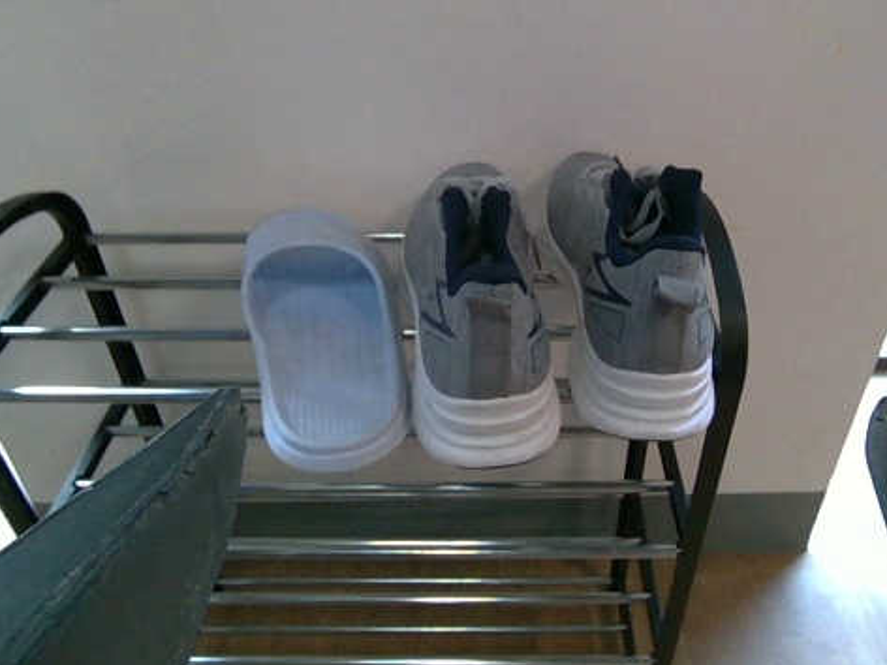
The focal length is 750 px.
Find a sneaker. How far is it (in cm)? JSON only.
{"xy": [485, 399], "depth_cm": 40.9}
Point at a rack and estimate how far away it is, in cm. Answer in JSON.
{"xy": [510, 585], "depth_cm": 90.9}
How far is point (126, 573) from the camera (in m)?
0.072
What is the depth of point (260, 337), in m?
0.469
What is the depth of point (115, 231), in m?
0.644
